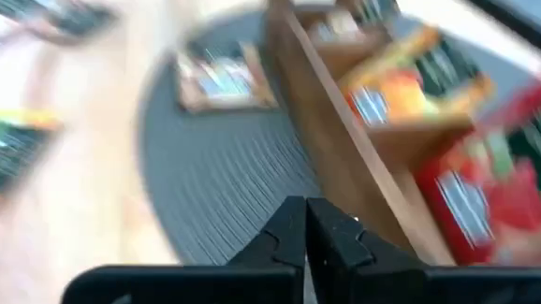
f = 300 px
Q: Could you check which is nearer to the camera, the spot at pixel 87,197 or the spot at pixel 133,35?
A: The spot at pixel 87,197
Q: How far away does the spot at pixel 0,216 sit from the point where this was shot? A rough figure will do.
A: 141 mm
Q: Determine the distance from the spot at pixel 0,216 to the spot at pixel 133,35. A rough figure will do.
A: 167 mm
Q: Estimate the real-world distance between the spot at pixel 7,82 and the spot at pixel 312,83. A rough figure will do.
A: 195 mm
